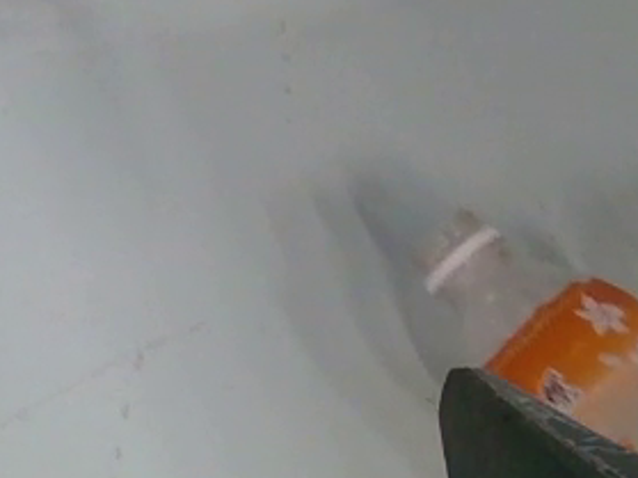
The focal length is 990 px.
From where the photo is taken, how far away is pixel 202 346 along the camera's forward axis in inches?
14.30

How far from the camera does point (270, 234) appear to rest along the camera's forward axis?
0.383 metres

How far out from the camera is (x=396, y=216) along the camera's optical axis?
38.7 centimetres

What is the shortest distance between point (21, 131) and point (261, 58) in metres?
0.105

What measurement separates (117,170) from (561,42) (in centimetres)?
18.7

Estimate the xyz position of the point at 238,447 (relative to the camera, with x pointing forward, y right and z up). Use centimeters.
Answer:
(34.9, -2.9, -7.4)

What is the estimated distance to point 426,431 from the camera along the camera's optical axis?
354 millimetres

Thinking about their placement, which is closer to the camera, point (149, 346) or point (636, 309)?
point (636, 309)

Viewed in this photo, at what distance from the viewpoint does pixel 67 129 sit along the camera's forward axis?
0.399 m

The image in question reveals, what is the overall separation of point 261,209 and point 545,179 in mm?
109

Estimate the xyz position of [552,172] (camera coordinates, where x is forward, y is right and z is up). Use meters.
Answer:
(0.397, 0.087, 0.025)

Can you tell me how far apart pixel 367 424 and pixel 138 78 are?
171mm

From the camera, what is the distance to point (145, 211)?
385mm

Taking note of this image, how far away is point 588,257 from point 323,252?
97 millimetres

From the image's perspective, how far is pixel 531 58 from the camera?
417 millimetres

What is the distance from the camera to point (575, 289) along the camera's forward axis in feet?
1.032

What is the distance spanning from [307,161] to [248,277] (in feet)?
0.180

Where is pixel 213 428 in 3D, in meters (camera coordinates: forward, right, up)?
(0.351, -0.039, -0.068)

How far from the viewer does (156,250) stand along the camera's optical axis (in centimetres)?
37.9
